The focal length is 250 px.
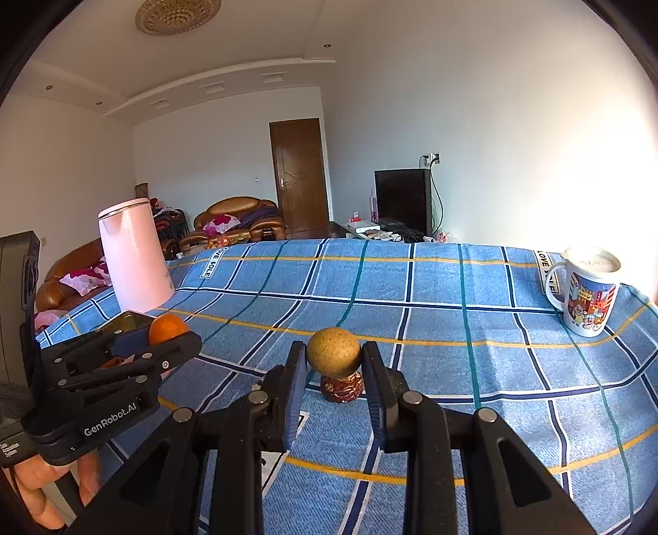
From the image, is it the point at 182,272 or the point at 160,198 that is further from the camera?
the point at 160,198

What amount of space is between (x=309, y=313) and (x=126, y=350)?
23.9 centimetres

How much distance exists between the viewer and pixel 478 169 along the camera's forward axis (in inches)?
44.38

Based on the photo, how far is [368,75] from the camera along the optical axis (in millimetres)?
1934

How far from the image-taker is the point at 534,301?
27.8cm

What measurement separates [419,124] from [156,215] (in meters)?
3.83

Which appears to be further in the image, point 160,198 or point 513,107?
point 160,198

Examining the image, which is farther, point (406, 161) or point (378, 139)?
point (378, 139)

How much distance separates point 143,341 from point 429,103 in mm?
1896

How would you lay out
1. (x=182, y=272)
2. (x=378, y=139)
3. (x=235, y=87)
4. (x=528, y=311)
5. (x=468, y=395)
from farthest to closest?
(x=235, y=87) > (x=378, y=139) > (x=182, y=272) > (x=528, y=311) > (x=468, y=395)

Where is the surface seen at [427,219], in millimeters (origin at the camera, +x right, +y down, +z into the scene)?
(607, -402, 1486)

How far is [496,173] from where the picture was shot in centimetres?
101.2

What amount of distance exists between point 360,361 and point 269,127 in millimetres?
4583

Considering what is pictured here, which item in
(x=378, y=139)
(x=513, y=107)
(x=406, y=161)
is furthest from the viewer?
(x=378, y=139)

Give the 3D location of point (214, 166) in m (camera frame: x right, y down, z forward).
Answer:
(-1.984, -1.989, 3.623)

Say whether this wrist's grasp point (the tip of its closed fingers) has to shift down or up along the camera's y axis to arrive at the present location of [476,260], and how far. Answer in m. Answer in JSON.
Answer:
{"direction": "up", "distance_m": 0.071}

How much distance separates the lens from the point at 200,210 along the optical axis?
12.475ft

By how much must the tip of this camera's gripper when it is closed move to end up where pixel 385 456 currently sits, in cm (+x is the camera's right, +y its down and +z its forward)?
(3.7, 8.6, 1.7)

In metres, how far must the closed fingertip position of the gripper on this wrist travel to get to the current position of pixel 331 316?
0.20

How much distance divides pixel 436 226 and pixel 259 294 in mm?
1545

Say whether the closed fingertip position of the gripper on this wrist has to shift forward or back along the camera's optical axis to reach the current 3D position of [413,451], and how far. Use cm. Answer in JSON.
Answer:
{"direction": "back", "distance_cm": 7.4}

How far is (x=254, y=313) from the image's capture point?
35.8 centimetres

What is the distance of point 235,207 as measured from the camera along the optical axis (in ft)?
11.77

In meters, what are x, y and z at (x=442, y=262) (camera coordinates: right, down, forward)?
(0.167, -0.031, 0.355)

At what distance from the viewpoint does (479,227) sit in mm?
1254

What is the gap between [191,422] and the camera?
0.198ft

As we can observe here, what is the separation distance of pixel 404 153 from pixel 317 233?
2714mm
